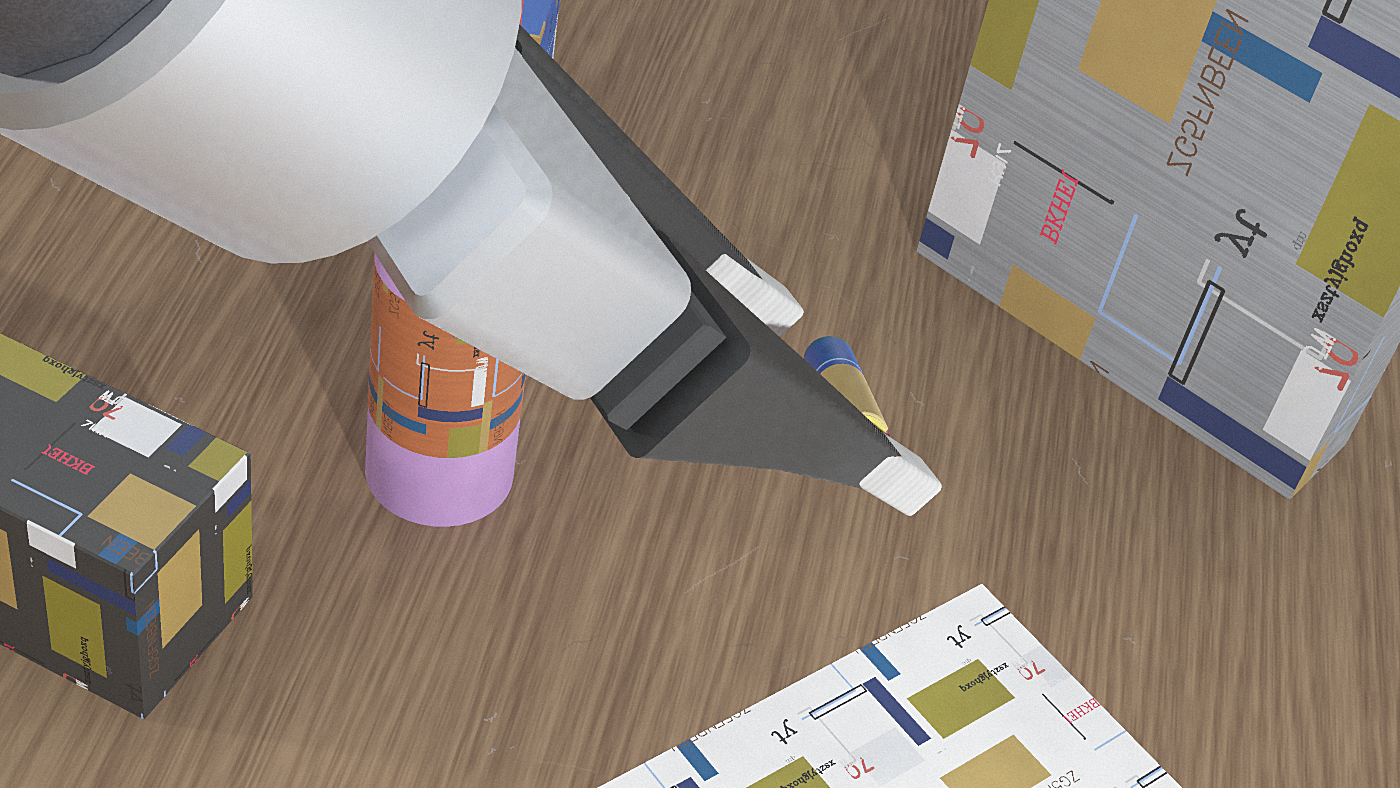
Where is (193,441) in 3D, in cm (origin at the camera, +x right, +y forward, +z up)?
(-17.7, 72.0, -1.7)

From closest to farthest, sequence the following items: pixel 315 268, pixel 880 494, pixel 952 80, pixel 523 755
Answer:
pixel 880 494 < pixel 523 755 < pixel 315 268 < pixel 952 80

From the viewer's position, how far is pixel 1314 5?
77.5 cm

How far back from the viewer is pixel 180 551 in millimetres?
702

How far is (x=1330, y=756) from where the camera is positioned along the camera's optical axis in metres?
0.798

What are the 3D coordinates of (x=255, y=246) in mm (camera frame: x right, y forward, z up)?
(-56, 258, 19)

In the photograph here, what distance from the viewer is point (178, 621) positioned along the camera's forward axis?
0.724 metres

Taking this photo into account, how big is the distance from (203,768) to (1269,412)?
1.520 feet

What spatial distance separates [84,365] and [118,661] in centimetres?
17.9

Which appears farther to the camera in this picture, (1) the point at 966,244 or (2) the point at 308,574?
(1) the point at 966,244

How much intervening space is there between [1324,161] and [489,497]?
353 millimetres

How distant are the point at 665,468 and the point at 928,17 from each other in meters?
0.382

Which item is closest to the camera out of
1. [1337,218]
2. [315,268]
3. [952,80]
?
[1337,218]

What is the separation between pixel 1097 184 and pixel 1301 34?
12.6 centimetres

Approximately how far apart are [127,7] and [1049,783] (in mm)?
613

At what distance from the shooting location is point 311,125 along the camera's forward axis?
0.236 meters

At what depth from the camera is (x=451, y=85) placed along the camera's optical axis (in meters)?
0.247

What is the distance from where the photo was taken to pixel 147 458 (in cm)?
71.2

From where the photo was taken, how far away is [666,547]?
825 mm

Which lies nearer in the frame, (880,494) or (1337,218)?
(880,494)

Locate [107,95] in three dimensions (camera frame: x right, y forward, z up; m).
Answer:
(-0.064, 0.221, 0.032)

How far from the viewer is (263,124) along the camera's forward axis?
232 mm
